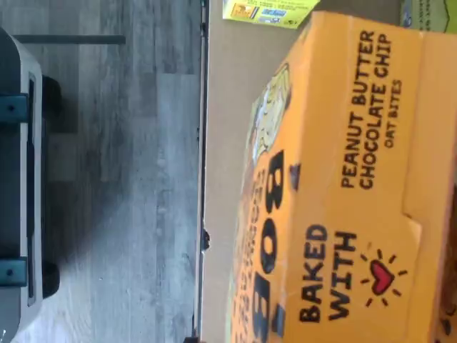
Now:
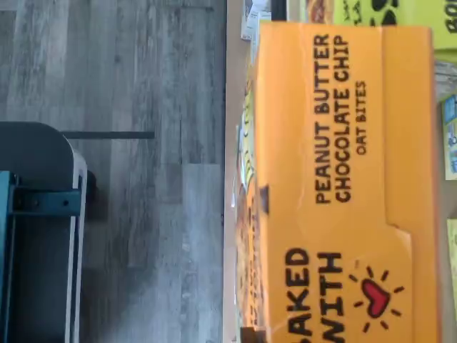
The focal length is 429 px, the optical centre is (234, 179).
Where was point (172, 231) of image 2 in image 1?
[146, 145]
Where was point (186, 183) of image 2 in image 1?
[160, 94]
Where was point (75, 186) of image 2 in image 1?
[24, 91]
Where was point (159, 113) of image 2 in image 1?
[130, 15]
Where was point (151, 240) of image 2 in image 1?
[125, 154]
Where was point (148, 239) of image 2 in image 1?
[122, 153]
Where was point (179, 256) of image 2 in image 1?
[154, 172]
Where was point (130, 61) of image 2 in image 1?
out of view
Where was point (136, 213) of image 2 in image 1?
[107, 125]
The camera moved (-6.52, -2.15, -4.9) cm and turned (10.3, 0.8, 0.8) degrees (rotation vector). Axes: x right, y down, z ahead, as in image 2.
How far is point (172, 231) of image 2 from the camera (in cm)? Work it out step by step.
Same point in image 1: (146, 145)
Lens distortion: small
Without the rotation = (146, 145) rotated by (-10.3, -0.8, -0.8) degrees = (140, 224)
Disparity in x = 140 - 172 = -32 px
Pixels from centre = 140 - 234 = -94 px
Depth = (focal length × move right - pixels from centre × move ahead) / disparity = (429 × (-6.52) - (-94) × (-4.9)) / (-32) = (-2797.08 - 460.6) / (-32) = -3257.68 / (-32) = 101.8 cm
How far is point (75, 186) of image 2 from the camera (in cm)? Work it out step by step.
Same point in image 1: (24, 91)
Lens distortion: small
Without the rotation = (24, 91) rotated by (-10.3, -0.8, -0.8) degrees = (20, 172)
Disparity in x = 20 - 75 = -55 px
Pixels from centre = 20 - 234 = -214 px
Depth = (focal length × move right - pixels from centre × move ahead) / disparity = (429 × (-6.52) - (-214) × (-4.9)) / (-55) = (-2797.08 - 1048.6) / (-55) = -3845.68 / (-55) = 69.9 cm
